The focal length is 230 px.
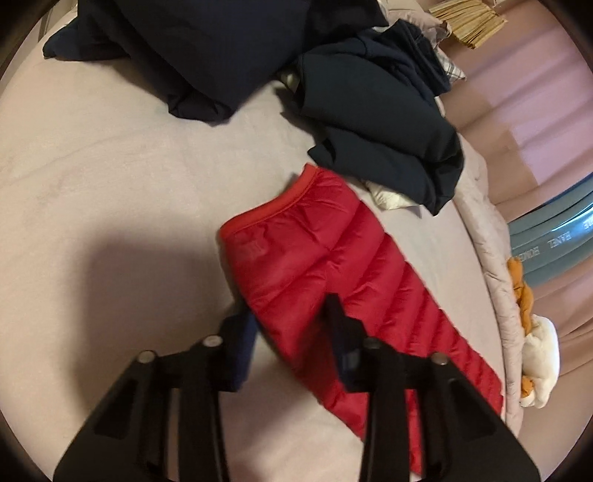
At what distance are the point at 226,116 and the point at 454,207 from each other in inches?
22.94

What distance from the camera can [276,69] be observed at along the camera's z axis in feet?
0.546

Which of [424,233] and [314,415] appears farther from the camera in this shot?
[424,233]

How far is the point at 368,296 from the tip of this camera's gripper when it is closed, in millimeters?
45

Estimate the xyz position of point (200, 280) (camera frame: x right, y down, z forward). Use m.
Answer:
(-0.048, 0.019, 0.104)

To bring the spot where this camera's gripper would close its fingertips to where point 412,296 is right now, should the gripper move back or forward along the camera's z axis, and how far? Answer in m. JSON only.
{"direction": "forward", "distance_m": 0.026}

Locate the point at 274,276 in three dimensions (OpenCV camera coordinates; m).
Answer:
(-0.011, 0.016, 0.106)

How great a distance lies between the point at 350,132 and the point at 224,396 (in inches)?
8.91

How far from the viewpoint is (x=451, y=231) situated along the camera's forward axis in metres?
0.388

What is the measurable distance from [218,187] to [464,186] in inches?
24.83

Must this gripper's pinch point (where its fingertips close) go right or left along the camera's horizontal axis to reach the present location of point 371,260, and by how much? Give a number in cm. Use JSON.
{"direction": "right", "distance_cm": 5.0}

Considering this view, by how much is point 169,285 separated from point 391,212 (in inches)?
9.26

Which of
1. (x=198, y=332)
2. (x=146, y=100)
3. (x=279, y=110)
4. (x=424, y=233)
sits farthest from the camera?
(x=424, y=233)

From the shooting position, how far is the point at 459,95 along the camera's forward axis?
0.837m

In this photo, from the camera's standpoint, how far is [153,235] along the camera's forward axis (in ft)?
0.321

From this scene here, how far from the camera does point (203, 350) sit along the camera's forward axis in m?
0.070

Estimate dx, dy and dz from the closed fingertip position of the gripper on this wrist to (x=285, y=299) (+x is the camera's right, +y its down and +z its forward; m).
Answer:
(-0.005, -0.008, -0.024)

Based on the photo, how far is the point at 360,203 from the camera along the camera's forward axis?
158 millimetres

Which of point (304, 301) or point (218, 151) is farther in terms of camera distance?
point (218, 151)

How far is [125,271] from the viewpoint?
0.083 m

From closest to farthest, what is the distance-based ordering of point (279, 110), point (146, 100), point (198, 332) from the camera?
point (198, 332) → point (146, 100) → point (279, 110)

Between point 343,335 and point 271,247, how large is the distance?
5.4 cm

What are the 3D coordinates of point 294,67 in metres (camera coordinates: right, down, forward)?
(-0.003, -0.180, 0.184)

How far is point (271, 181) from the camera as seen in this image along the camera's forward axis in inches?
6.23

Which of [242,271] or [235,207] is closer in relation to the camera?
[242,271]

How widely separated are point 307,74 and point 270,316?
0.670ft

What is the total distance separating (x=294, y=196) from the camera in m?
0.131
